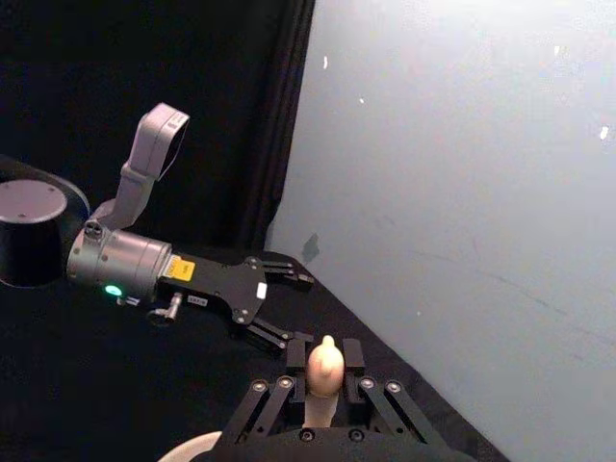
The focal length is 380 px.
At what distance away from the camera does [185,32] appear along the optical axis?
831 mm

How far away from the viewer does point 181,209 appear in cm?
95.4

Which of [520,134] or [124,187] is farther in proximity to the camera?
[520,134]

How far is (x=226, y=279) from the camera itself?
360 millimetres

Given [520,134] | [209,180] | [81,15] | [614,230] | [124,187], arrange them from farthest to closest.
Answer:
[209,180], [81,15], [520,134], [614,230], [124,187]

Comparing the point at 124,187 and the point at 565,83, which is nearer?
the point at 124,187

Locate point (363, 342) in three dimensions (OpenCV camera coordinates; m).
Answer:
(0.089, 0.173, 0.590)

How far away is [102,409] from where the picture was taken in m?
0.353

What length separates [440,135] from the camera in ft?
1.803

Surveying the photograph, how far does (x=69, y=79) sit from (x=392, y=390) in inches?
35.06

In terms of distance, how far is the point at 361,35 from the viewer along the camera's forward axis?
740 mm

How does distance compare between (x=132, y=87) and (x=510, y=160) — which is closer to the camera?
(x=510, y=160)

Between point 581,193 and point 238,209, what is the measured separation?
76.9cm

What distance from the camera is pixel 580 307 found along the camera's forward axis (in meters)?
0.376

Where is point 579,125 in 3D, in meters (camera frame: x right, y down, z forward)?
(0.284, -0.110, 0.390)

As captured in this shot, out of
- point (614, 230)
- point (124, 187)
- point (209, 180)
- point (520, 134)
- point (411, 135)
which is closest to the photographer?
point (124, 187)

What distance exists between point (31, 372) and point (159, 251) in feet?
0.624

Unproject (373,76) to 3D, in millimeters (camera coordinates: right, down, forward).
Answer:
(124, -285, 696)

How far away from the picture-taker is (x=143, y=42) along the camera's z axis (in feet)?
2.631

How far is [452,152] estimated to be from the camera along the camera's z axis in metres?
0.528

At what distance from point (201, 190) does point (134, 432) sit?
694 millimetres

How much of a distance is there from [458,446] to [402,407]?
1.198ft

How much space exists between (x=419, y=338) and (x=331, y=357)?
0.449 meters
